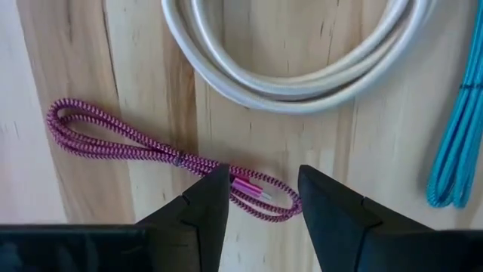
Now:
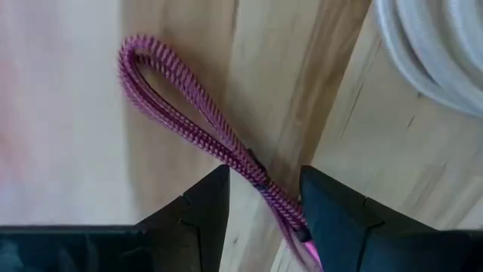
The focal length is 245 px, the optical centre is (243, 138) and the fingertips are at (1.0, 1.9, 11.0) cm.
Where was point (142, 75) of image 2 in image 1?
[69, 128]
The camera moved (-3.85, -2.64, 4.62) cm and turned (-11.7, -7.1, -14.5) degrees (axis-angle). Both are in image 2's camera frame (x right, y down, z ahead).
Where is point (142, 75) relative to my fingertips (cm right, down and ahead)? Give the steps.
In image 1: (69, 128)
Lens distortion: too large to triangulate
Depth by eye ≈ 9.9 cm
Right of the camera = (x - centre x) * depth / focal length = (142 - 243) * 9.9 / 245 = -4.1 cm
Down from the camera = (y - centre y) * depth / focal length = (75 - 138) * 9.9 / 245 = -2.5 cm
From the fingertips = (right, down, depth) - fingertips = (-4.1, -2.5, 9.9) - (1.0, 1.9, 11.0) = (-5.1, -4.4, -1.1) cm
Between the fingers? no
